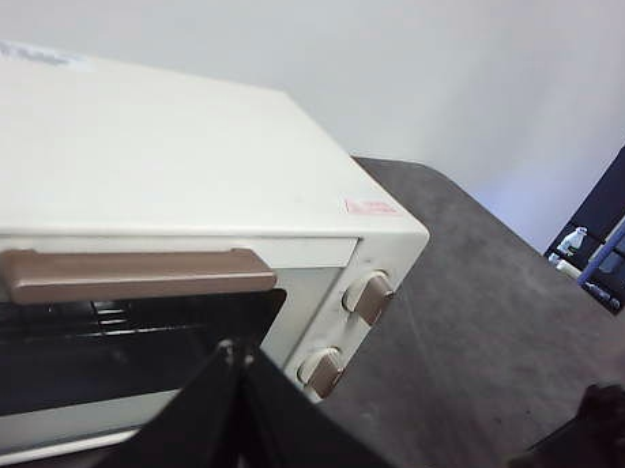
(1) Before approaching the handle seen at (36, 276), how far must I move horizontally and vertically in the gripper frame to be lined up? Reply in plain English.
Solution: Move the gripper 3.3 in to the left and 1.2 in down.
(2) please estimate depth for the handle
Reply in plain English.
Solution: The depth is 9.8 in.
